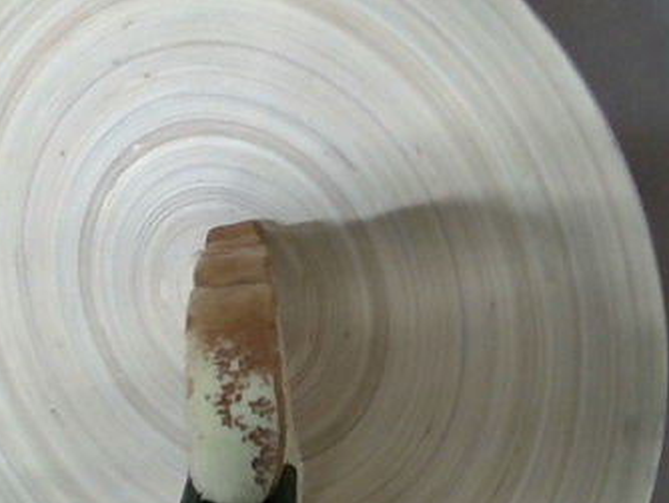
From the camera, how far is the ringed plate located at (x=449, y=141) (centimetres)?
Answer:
22.4 centimetres
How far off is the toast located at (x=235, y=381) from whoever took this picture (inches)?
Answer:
5.7 inches
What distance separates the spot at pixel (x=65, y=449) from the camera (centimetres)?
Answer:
31.9 centimetres
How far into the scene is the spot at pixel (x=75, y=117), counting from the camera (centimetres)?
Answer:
28.0 centimetres
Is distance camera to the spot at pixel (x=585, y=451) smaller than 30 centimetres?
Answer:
Yes
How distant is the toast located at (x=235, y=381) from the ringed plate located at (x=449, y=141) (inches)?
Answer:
4.3 inches
